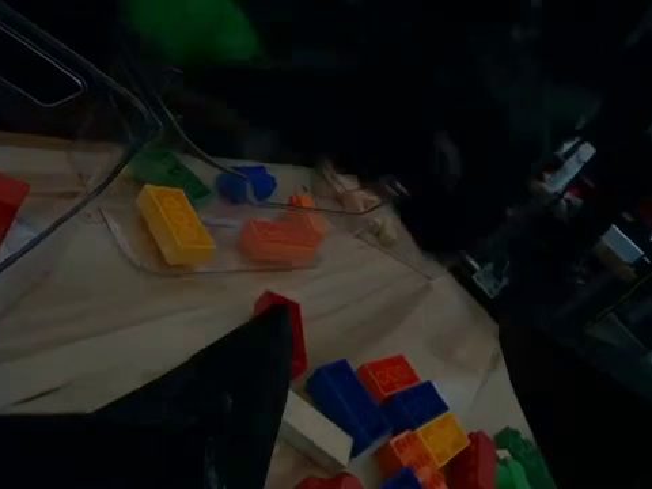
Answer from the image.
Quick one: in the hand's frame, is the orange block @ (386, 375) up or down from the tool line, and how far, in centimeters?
down: 17.6 centimeters
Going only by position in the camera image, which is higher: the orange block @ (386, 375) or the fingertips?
the fingertips
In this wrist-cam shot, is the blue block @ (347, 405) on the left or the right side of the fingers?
left
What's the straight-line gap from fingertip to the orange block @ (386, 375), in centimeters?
28.3 centimeters
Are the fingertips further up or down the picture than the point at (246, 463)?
up
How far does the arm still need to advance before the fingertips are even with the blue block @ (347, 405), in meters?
0.167 meters
